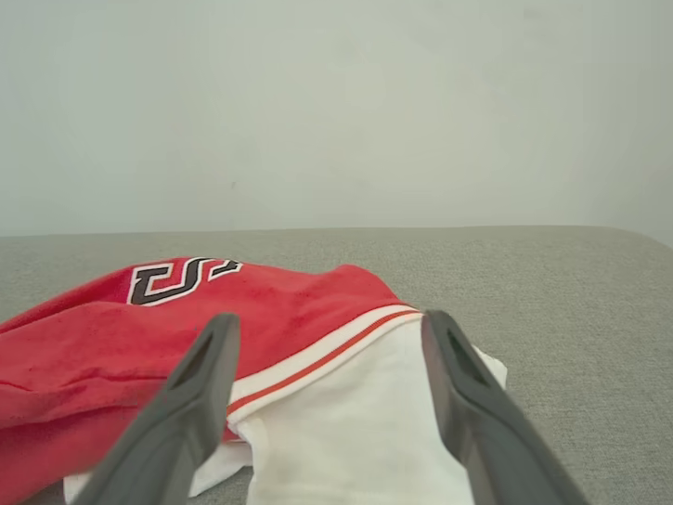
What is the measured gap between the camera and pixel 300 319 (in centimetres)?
23.1

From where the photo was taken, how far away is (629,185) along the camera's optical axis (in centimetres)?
65.3

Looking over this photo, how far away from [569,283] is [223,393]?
354 mm

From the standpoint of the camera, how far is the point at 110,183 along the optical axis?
67.0 cm

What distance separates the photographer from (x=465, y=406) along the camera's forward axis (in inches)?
3.15

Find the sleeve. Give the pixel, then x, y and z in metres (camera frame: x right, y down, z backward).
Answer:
(355,446), at (0.009, 0.093, -0.207)

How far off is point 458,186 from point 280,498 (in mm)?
544

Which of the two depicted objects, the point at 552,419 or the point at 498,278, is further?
the point at 498,278

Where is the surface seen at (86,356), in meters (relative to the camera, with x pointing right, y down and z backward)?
(-0.115, 0.048, -0.206)

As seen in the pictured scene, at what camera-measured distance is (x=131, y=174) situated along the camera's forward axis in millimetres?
663

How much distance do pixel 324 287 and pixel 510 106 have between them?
0.481 meters

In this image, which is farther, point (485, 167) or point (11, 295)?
point (485, 167)

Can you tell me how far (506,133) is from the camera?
63.1 centimetres

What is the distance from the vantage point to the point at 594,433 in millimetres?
231

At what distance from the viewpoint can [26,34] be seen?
23.51 inches

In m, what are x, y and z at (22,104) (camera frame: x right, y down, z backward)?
(-0.415, -0.195, -0.630)

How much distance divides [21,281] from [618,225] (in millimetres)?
750

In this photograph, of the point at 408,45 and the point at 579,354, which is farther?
the point at 408,45
